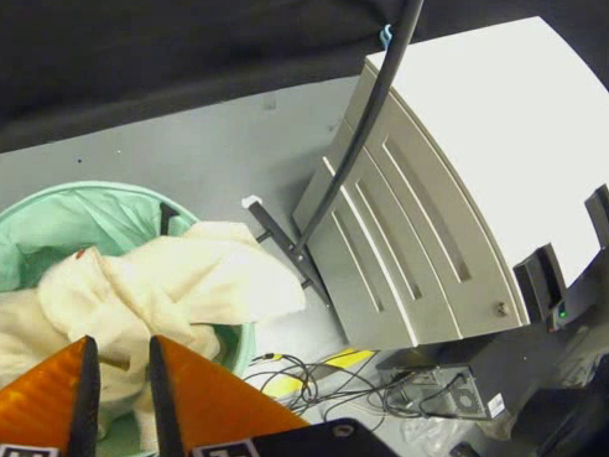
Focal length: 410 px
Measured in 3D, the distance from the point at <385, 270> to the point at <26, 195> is ninety-two centimetres.
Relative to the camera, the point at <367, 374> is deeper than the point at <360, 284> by fifteen centimetres.
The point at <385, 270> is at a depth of sixty-six centimetres.
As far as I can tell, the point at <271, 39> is ninety-five centimetres from the camera.
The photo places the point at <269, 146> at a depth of one hundred eight centimetres.
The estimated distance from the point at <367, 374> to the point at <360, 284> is thirty-two centimetres.
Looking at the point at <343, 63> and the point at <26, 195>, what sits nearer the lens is the point at <26, 195>.
